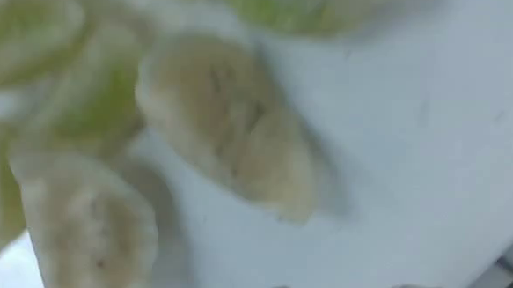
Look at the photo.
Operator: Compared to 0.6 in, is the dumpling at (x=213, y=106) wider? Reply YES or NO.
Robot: YES.
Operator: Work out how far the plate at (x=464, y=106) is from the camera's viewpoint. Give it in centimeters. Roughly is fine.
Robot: Approx. 21 cm.
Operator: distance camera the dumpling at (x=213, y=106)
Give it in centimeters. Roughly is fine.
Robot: Approx. 21 cm.
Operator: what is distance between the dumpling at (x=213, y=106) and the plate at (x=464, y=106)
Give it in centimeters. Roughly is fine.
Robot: Approx. 7 cm.
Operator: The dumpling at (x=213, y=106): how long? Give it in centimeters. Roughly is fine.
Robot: Approx. 6 cm.
